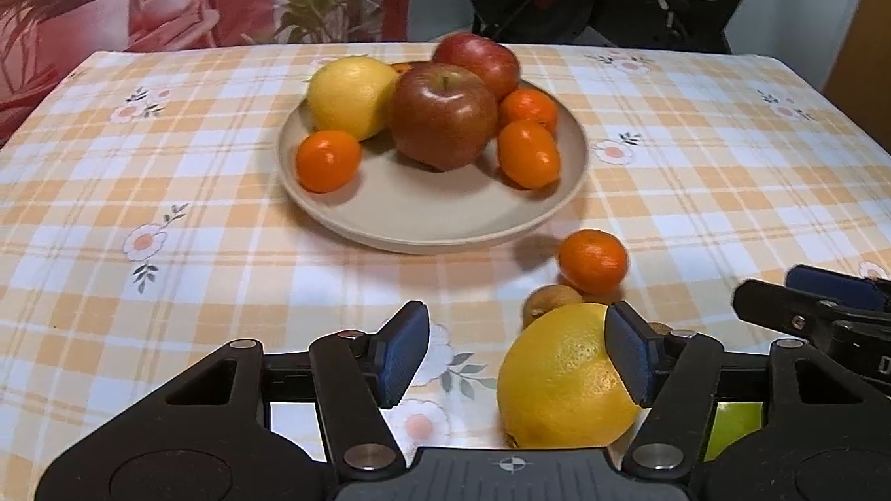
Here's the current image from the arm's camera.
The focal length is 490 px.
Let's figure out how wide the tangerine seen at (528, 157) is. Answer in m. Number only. 0.036
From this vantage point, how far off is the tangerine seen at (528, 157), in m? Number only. 0.288
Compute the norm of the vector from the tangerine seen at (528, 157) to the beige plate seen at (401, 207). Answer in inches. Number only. 3.1
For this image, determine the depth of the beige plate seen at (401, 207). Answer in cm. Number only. 27.8
